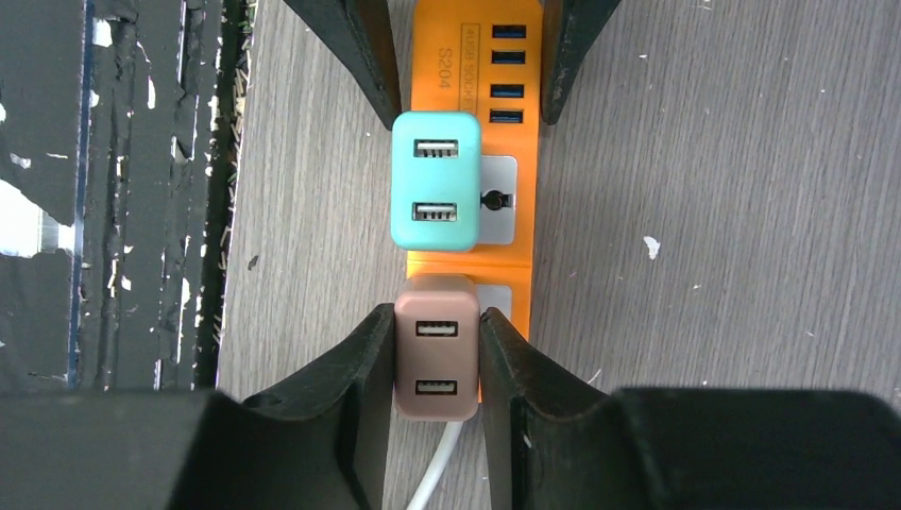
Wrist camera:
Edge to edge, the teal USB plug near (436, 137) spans 2.5 cm.
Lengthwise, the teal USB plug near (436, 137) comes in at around 3.9 cm.
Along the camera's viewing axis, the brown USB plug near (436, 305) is 13.4 cm out.
